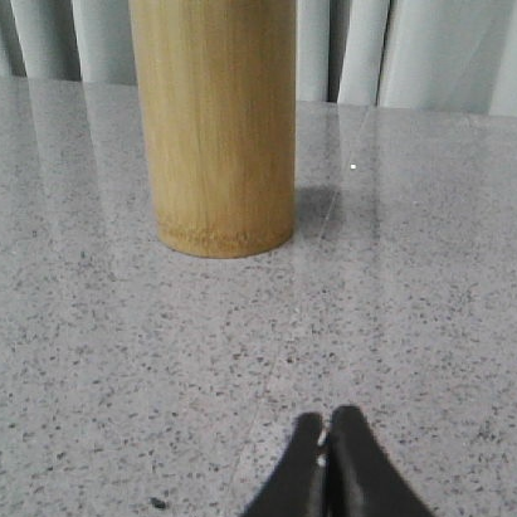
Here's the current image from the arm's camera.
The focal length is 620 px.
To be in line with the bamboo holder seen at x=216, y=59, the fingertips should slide 5.3cm to the left.
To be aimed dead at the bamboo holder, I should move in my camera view up.
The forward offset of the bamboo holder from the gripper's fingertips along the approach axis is 19.6cm.
